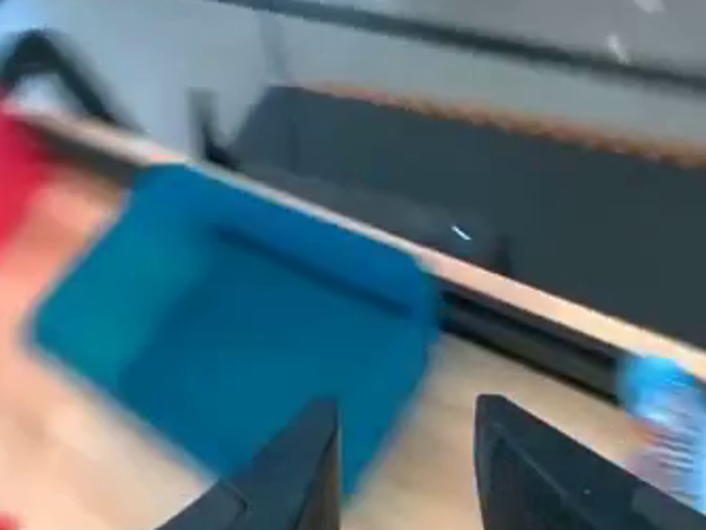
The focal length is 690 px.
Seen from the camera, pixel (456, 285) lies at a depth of 34.5 cm.
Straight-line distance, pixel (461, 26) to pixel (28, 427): 151.2 cm.
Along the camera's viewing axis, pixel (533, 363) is 33.7 cm out.
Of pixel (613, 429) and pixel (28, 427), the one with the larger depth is pixel (28, 427).
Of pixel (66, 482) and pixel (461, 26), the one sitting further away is pixel (461, 26).
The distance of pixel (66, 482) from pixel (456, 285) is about 24.2 cm.
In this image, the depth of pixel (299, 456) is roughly 8.1 cm.
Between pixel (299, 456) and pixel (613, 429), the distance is 26.7 cm.
